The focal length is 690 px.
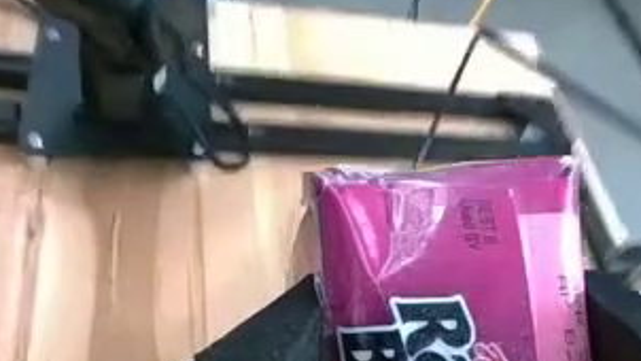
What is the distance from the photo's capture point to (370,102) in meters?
0.584

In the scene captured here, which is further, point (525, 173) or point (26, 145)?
point (26, 145)

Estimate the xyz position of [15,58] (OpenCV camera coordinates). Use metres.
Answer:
(-0.218, -0.089, 0.525)

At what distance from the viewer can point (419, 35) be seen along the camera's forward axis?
683 millimetres

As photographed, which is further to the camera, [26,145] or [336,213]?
[26,145]

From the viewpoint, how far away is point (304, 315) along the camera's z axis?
0.087 meters

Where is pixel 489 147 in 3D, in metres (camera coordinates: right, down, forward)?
(0.146, -0.028, 0.579)

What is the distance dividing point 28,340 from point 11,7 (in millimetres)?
296

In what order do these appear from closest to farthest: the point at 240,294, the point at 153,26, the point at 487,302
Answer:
the point at 487,302
the point at 153,26
the point at 240,294

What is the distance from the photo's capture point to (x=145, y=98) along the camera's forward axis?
1.614 feet

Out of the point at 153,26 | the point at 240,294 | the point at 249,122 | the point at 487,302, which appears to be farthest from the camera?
the point at 249,122

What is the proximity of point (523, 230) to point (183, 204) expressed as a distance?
422 millimetres

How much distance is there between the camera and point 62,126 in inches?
19.19

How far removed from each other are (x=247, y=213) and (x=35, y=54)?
0.194 m

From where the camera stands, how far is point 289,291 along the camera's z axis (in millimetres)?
98

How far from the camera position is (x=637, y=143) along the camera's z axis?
6.818 ft

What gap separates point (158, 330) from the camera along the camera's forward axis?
0.433 metres

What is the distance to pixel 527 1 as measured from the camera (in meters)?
2.471

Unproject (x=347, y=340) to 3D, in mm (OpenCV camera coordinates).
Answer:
(4, 20, 88)

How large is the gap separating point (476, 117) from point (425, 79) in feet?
0.218

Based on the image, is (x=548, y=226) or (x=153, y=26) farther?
(x=153, y=26)

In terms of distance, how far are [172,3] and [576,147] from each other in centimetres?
36.7
